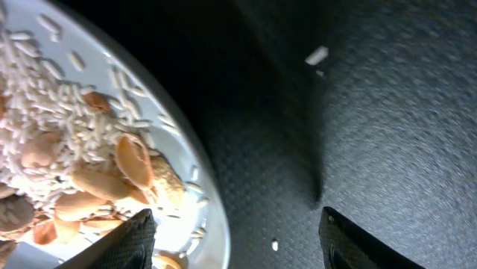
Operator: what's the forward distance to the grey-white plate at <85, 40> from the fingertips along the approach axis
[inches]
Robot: 0.4in
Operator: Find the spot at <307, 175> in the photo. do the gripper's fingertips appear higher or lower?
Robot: Lower
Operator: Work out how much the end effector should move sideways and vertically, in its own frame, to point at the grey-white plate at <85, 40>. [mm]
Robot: Left 47mm; up 66mm
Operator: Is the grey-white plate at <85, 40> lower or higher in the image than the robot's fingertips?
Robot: Higher
